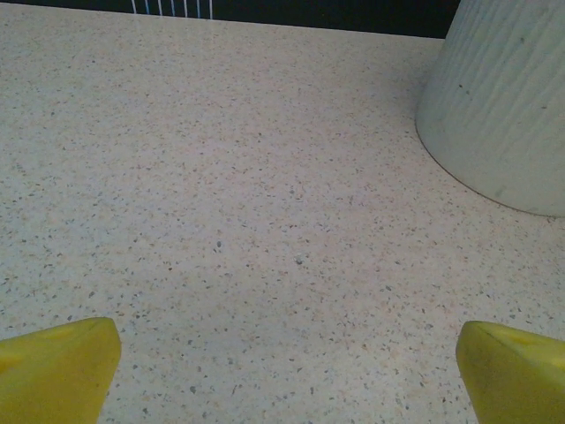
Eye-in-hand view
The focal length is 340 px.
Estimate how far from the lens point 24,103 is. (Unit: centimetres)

I'd say 35.0 cm.

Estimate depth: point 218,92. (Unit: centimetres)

Maybe 40.1 cm.

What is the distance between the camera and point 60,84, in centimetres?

The depth is 37.7 cm.

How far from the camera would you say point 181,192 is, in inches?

Its depth is about 11.8 in.

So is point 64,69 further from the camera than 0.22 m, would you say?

yep

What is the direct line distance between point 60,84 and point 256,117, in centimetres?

Looks like 22.1 cm.

